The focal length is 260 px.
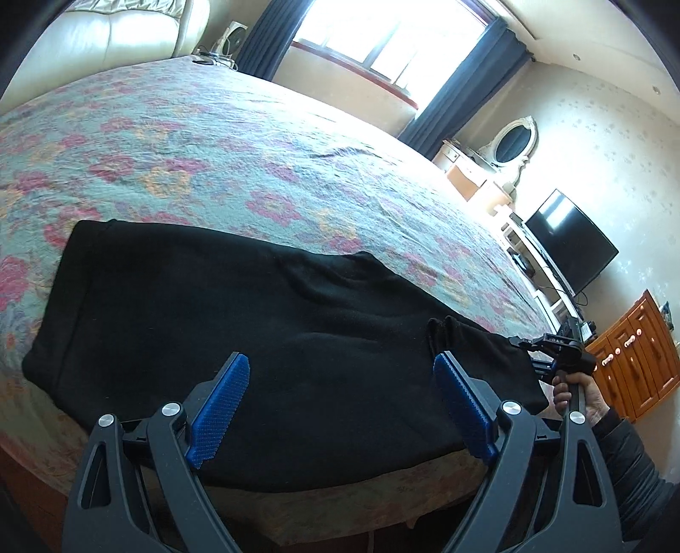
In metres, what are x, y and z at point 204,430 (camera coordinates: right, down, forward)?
(-0.042, 0.047, 0.064)

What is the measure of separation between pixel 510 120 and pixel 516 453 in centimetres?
382.4

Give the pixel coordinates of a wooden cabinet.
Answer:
[638,353]

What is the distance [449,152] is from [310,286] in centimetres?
335.8

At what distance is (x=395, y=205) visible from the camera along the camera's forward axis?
558mm

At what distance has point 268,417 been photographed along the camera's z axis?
0.14 m

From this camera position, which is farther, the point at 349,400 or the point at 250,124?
the point at 250,124

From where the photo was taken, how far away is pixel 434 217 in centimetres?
67.0

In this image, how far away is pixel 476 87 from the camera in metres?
2.31

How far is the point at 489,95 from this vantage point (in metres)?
2.37

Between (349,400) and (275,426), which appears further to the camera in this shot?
(349,400)

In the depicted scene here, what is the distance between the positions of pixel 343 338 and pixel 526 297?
817mm

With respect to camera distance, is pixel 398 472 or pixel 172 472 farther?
pixel 398 472

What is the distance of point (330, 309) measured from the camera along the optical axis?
234mm

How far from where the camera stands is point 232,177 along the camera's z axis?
310 mm

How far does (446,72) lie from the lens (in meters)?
2.37

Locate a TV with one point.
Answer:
[570,247]

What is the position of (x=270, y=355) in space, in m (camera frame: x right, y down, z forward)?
(-0.048, 0.051, 0.171)

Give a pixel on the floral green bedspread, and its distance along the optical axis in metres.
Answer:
[255, 162], 0.369 metres

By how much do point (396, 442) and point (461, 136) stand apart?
12.701ft
